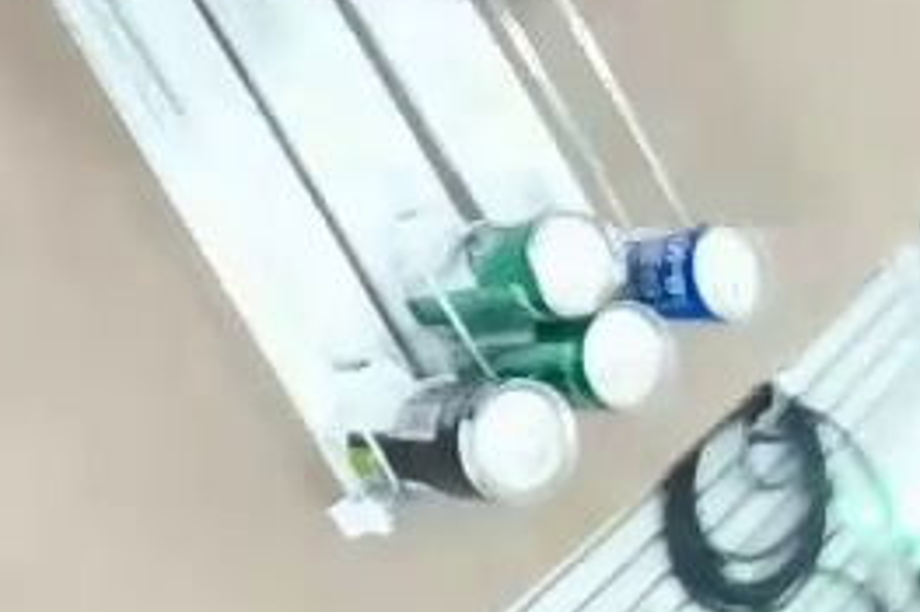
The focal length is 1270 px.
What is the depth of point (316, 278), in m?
0.668
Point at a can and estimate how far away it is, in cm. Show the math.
Pixel: (494, 442)
Edges: (465, 382), (465, 498)
Size in the image = 498 - 382 = 116 px
True size ≈ 5.1 cm
Depth = focal length × true size / size in the image = 1270 × 5.1 / 116 = 55.8 cm
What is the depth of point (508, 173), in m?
0.718
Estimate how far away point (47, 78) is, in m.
0.630
